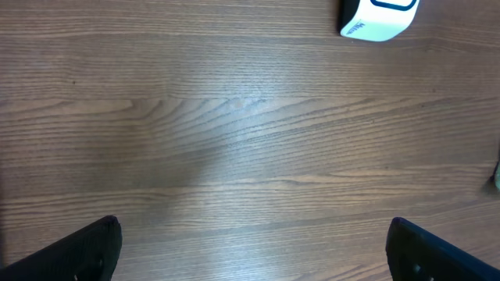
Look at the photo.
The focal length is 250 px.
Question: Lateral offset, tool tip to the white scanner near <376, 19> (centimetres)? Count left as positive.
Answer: -17.1

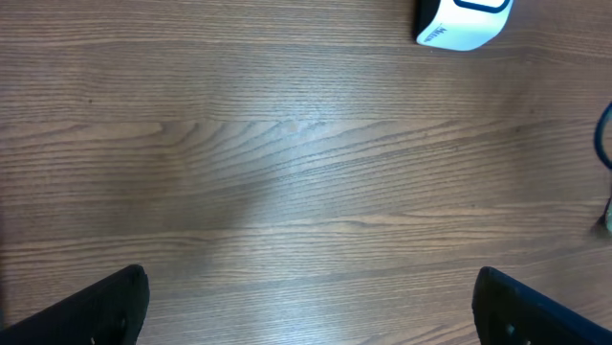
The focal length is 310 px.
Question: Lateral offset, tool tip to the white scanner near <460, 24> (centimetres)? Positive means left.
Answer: -17.2

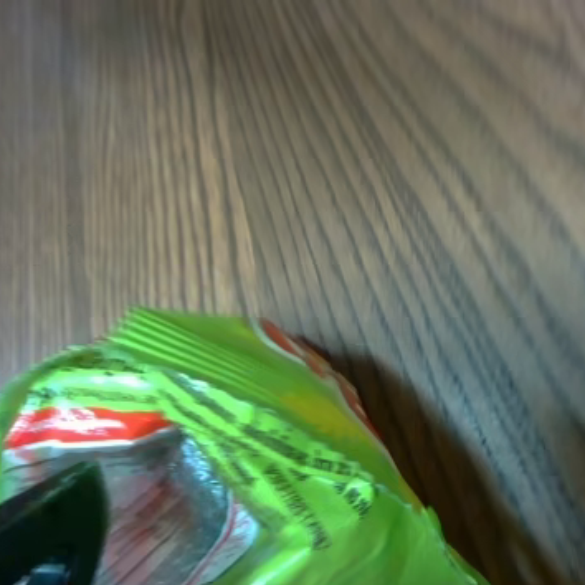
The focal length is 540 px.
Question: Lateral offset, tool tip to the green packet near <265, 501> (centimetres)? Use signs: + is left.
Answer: 1.7

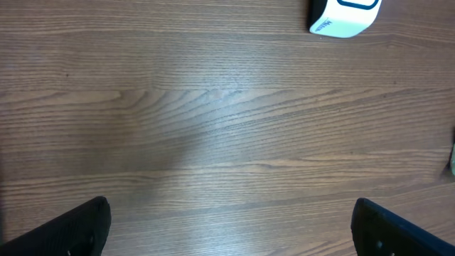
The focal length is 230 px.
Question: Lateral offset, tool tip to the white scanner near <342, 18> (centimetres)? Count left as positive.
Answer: -17.2

